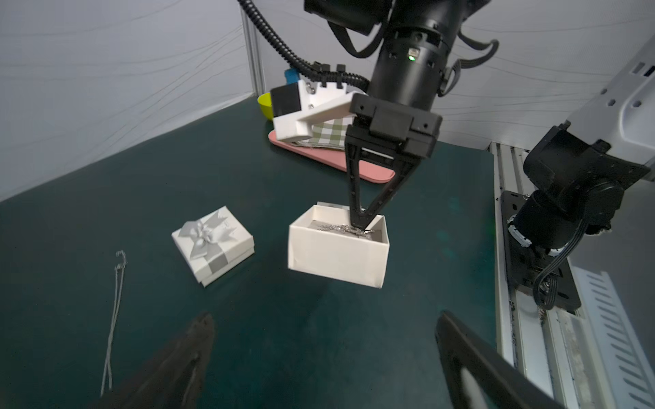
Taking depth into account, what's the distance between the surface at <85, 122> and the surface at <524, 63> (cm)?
88.4 cm

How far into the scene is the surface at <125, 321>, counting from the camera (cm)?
24.6 cm

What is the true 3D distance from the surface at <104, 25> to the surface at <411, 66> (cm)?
59.3 cm

